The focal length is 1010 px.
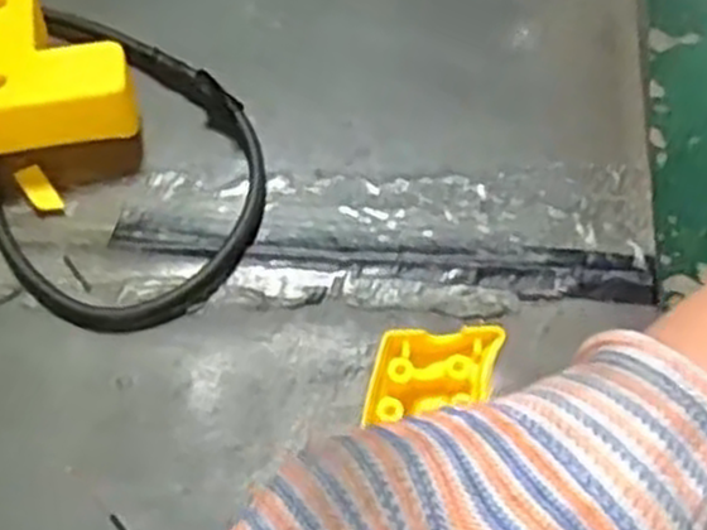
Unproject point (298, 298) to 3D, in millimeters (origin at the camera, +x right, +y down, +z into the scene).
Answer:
(-17, 10, 310)

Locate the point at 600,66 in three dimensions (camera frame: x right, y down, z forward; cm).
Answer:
(8.8, -7.1, 36.3)

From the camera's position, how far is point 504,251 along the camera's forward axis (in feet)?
1.048

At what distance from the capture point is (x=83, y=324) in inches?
12.02

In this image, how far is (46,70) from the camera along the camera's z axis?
0.317 meters

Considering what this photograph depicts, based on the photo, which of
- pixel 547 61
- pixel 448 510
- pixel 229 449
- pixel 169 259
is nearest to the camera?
pixel 448 510

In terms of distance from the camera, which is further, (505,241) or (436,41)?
(436,41)

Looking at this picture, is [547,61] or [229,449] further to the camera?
[547,61]

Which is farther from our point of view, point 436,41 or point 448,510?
point 436,41

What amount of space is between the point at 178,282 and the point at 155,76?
0.276ft

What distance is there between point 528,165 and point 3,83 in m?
0.170

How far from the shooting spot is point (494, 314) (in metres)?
0.309

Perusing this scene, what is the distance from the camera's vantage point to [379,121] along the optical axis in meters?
0.347

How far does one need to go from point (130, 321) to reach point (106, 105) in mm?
68

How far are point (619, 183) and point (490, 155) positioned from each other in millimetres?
43

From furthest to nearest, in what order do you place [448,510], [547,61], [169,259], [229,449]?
[547,61]
[169,259]
[229,449]
[448,510]

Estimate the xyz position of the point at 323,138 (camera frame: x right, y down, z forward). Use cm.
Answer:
(-1.0, -4.3, 34.3)

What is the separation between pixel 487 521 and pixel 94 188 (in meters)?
0.207

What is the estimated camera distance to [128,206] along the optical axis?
1.076ft

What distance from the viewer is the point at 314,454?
18.1cm

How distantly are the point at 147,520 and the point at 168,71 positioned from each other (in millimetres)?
158

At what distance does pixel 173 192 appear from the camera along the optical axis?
1.083 ft

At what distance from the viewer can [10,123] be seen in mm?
311
